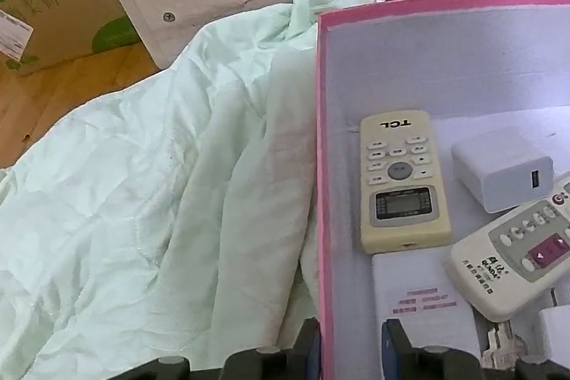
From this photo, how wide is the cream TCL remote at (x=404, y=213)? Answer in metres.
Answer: The cream TCL remote at (x=404, y=213) has a width of 0.052 m.
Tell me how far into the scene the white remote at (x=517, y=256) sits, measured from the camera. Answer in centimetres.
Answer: The white remote at (x=517, y=256) is at a depth of 23.4 cm.
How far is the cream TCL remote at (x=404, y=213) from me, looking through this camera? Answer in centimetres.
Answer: The range from the camera to the cream TCL remote at (x=404, y=213) is 26.8 cm.
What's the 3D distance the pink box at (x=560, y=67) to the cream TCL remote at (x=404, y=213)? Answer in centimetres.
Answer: The distance from the pink box at (x=560, y=67) to the cream TCL remote at (x=404, y=213) is 16.6 cm.
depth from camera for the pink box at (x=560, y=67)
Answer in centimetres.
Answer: Relative to the camera, the pink box at (x=560, y=67) sits at a depth of 28.9 cm.
